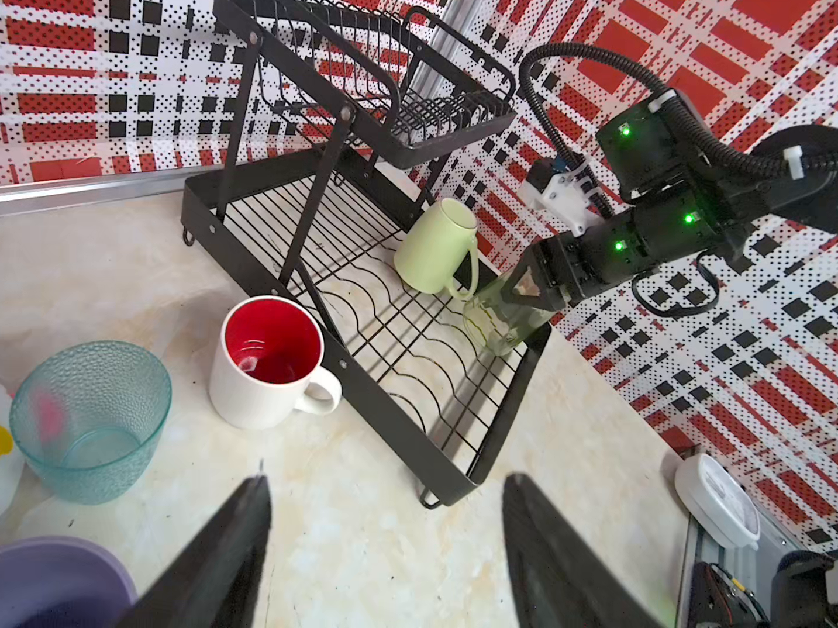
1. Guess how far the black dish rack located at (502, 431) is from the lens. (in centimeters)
40.0 centimeters
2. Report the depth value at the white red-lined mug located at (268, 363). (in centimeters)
38.9 centimeters
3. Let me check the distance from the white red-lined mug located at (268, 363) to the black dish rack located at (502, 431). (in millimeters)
244 millimeters
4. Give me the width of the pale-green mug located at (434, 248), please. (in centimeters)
9.8 centimeters
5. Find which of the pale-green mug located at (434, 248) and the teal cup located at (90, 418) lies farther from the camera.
the pale-green mug
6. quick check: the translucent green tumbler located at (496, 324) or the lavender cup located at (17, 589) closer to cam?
the lavender cup
